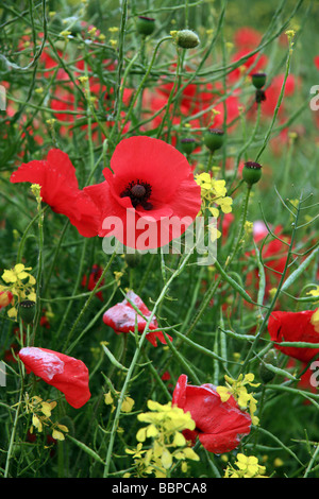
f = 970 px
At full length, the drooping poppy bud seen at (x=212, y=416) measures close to 5.4 cm.
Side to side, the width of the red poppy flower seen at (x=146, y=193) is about 7.6 cm.
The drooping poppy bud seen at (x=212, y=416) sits 60.8 cm from the camera.
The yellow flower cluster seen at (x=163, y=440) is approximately 4.1 cm in width.
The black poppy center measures 2.2 cm across.
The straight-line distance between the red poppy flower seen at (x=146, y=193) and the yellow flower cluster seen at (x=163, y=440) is 21.1 cm.
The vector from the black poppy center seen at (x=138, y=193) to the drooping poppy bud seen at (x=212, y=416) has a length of 16.9 cm.
